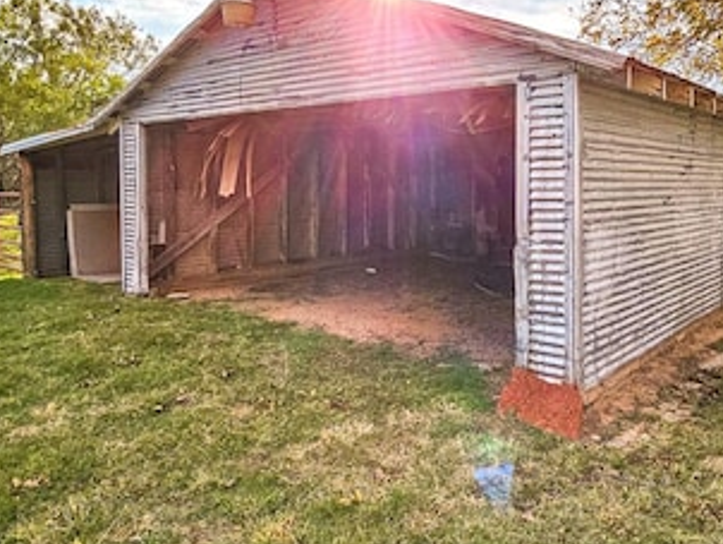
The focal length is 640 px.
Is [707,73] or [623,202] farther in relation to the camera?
[707,73]

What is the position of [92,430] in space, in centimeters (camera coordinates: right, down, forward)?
(-190, 110, 503)

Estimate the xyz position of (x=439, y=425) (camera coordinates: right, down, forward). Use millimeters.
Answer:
(612, 1111, 4891)

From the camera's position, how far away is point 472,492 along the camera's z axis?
3932mm

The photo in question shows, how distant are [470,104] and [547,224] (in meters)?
3.85

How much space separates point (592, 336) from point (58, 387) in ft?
14.9

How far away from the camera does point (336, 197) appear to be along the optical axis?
40.0ft

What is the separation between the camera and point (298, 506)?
3.89 metres

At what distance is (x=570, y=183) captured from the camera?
4.82 metres

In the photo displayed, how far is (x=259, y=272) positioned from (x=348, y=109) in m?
3.18

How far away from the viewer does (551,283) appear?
5.06 metres

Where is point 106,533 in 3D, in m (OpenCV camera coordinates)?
(-1.32, 1.35, 3.74)

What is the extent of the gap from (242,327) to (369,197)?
566 cm

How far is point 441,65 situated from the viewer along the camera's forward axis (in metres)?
5.78

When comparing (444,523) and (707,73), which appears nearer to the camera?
(444,523)

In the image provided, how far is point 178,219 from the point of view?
400 inches

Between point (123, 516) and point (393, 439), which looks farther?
point (393, 439)

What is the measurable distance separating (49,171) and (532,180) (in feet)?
31.0

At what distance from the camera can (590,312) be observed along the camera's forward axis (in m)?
5.17

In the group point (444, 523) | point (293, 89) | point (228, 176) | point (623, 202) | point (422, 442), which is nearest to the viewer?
point (444, 523)

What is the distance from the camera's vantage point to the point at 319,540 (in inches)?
140

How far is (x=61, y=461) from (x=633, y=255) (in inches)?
192

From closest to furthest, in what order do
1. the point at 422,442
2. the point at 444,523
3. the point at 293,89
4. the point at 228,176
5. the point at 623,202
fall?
the point at 444,523 < the point at 422,442 < the point at 623,202 < the point at 293,89 < the point at 228,176
